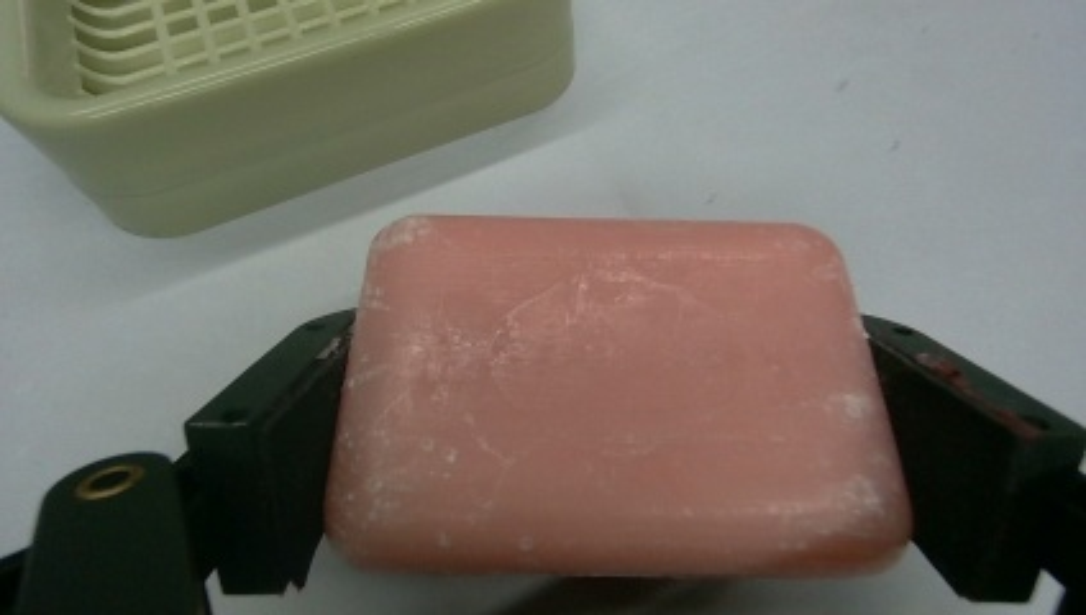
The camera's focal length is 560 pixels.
Estimate the physical length of the pink soap bar from the picture. Roughly is fine.

0.07 m.

Give your best guess for how wide the pink soap bar is. Roughly is fine.

0.05 m.

Which of the two, the pink soap bar or the soap dish, is further from the camera?

The soap dish.

how far is the soap dish at (206,106) from the pink soap bar at (613,413) in real life
Roughly is fine.

0.10 m.

